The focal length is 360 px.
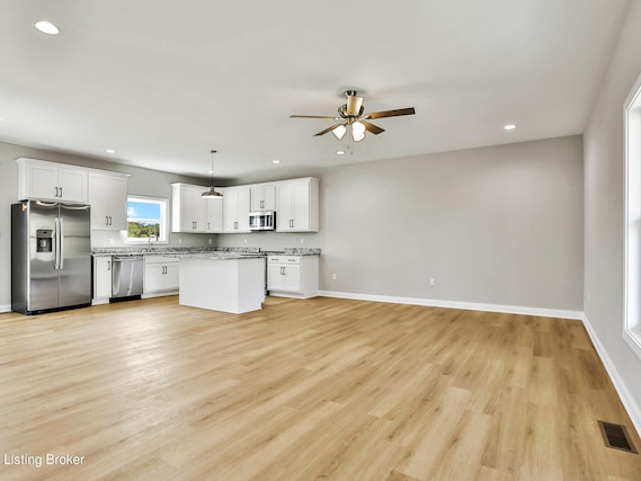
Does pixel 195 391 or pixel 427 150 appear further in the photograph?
pixel 427 150

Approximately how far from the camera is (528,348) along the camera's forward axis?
3724mm

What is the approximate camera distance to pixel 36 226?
5485mm

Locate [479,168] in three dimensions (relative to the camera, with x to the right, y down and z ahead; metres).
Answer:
(2.58, -1.17, 5.77)

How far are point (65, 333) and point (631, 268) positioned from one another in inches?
220

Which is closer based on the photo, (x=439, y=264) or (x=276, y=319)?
(x=276, y=319)

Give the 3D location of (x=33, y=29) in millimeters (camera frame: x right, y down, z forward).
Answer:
(-2066, -1514, 2553)

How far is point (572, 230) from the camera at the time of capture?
5092 mm

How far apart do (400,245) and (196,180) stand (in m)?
5.29

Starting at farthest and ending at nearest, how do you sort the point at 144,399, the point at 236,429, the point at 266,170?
1. the point at 266,170
2. the point at 144,399
3. the point at 236,429

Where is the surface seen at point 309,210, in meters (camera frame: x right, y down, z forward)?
(-0.23, -0.62, 7.26)

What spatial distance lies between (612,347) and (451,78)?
269 cm

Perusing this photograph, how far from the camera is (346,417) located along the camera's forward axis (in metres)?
2.27

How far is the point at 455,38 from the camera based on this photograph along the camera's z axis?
267 cm

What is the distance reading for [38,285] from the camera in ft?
18.0

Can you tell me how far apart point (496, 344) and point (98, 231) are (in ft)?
22.6

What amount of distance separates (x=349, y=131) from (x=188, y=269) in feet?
11.8

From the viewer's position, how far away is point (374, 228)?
22.3 feet

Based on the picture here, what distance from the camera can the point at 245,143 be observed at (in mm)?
5596

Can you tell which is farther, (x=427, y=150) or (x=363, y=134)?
(x=427, y=150)

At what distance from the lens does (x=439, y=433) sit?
2089mm

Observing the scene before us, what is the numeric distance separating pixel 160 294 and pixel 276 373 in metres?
5.23

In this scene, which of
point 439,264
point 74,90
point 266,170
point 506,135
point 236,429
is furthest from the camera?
point 266,170
